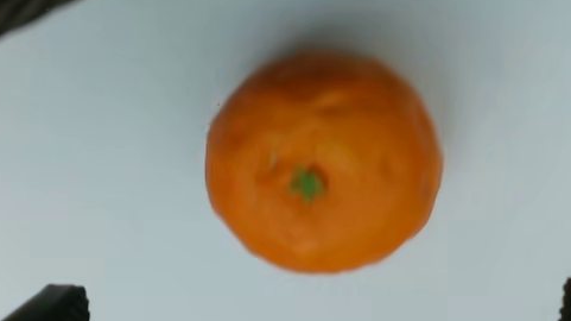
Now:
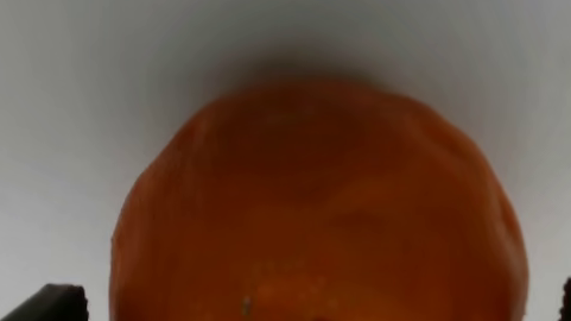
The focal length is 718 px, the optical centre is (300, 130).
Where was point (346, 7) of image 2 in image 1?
[341, 10]
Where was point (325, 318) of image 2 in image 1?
[315, 163]
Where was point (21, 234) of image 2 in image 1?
[153, 160]
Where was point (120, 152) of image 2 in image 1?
[211, 106]
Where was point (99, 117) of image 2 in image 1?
[198, 84]
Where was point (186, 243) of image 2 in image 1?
[243, 129]
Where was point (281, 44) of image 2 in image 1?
[304, 34]
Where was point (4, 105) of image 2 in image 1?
[144, 79]
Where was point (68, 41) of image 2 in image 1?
[180, 38]
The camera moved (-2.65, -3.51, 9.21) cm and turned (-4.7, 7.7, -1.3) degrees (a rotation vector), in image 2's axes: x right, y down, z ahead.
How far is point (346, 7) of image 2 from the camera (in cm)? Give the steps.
Same point in image 1: (341, 10)
Lens distortion: small
With the camera's turn undone = (341, 10) rotated by (4.7, -7.7, 1.3) degrees = (248, -52)
Disparity in x = 248 - 346 = -98 px
Pixels from centre = 248 - 300 = -52 px
Depth = (focal length × move right - pixels from centre × move ahead) / disparity = (718 × (-2.65) - (-52) × 9.21) / (-98) = (-1902.7 - (-478.92)) / (-98) = -1423.78 / (-98) = 14.5 cm
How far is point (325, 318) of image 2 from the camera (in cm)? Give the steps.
Same point in image 1: (315, 163)
Lens distortion: small
With the camera's turn undone = (315, 163) rotated by (4.7, -7.7, 1.3) degrees = (218, 103)
Disparity in y = 103 - 318 = -215 px
Pixels from centre = 103 - 130 = -27 px
Depth = (focal length × move down - pixels from centre × move ahead) / disparity = (718 × (-3.51) - (-27) × 9.21) / (-215) = (-2520.18 - (-248.67)) / (-215) = -2271.51 / (-215) = 10.6 cm
